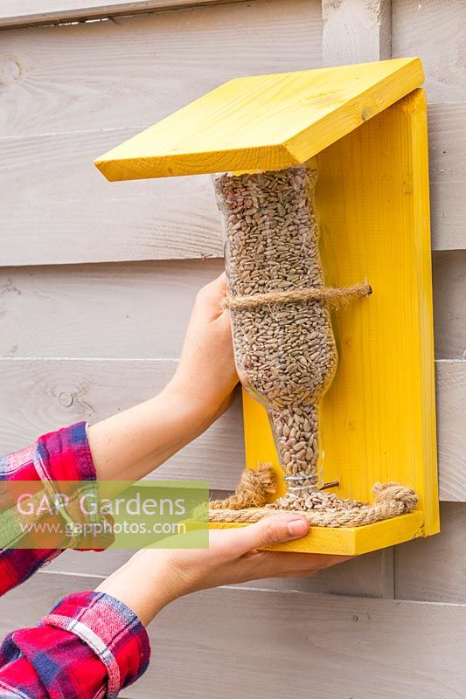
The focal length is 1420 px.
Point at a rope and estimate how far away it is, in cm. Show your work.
Pixel: (326, 516)
Edges: (209, 513), (415, 504)
Apparent size = sqrt((415 - 209)^2 + (513 - 504)^2) = 206 px
True size ≈ 15.7 cm
Distance from the camera = focal length * true size / apparent size = 1420 * 15.7 / 206 = 108.2 cm
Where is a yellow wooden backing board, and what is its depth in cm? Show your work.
Pixel: (376, 324)
Edges: (365, 548), (390, 107)
Apparent size = sqrt((390 - 365)^2 + (548 - 107)^2) = 442 px
True size ≈ 34.2 cm
Distance from the camera = focal length * true size / apparent size = 1420 * 34.2 / 442 = 109.9 cm
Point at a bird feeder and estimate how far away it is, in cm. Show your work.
Pixel: (305, 282)
Edges: (288, 72), (368, 548)
Apparent size = sqrt((368 - 288)^2 + (548 - 72)^2) = 483 px
True size ≈ 36.7 cm
Distance from the camera = focal length * true size / apparent size = 1420 * 36.7 / 483 = 107.9 cm
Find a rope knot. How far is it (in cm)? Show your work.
Pixel: (395, 495)
Edges: (372, 488), (417, 502)
Apparent size = sqrt((417 - 372)^2 + (502 - 488)^2) = 47 px
True size ≈ 3.6 cm
Distance from the camera = focal length * true size / apparent size = 1420 * 3.6 / 47 = 108.8 cm
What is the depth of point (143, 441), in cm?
119.8
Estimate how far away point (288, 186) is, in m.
1.04
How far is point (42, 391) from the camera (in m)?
1.29
